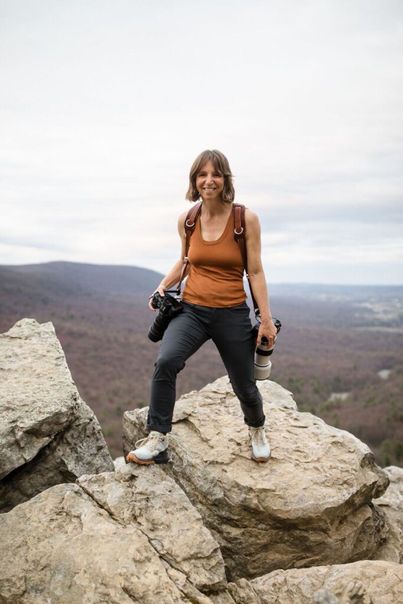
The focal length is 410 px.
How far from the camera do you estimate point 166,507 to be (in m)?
3.47

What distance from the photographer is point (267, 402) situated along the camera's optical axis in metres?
5.68

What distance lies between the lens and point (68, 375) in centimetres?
500

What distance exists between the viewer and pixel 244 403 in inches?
158

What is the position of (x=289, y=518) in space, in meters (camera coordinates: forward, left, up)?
(3.89, -0.83, -2.04)

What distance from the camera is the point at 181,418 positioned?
5.09m

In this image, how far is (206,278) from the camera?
12.1 feet

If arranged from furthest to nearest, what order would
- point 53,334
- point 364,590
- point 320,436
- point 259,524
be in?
1. point 53,334
2. point 320,436
3. point 259,524
4. point 364,590

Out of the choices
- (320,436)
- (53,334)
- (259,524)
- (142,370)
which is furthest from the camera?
(142,370)

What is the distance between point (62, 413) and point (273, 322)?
2.39 meters

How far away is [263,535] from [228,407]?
1768 millimetres

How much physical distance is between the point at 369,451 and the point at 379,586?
1.96 m

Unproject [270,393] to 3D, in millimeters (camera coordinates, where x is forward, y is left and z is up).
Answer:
(6000, -1002, -1332)

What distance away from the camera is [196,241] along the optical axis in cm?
370

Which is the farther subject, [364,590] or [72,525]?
[72,525]

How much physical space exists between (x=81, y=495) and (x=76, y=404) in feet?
3.89

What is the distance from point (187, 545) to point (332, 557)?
68.6 inches

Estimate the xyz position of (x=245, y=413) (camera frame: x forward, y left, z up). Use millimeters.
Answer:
(4145, -444, -1115)

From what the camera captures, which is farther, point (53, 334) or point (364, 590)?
point (53, 334)

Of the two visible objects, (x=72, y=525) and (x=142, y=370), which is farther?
(x=142, y=370)

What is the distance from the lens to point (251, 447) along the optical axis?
4.52 metres

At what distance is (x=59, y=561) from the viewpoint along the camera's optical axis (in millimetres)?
2957

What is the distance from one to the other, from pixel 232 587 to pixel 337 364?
235 feet
